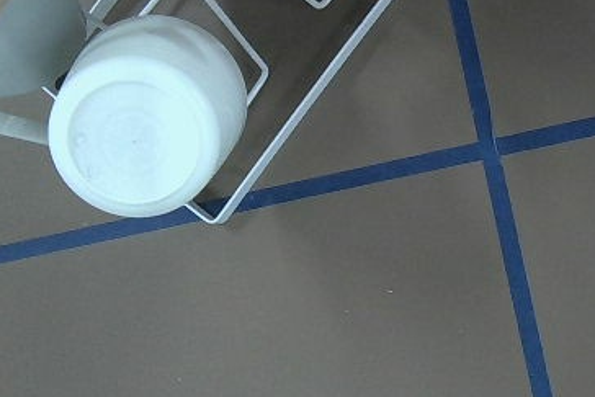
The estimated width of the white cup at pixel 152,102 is 0.06 m.
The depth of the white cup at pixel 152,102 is 0.26 m.
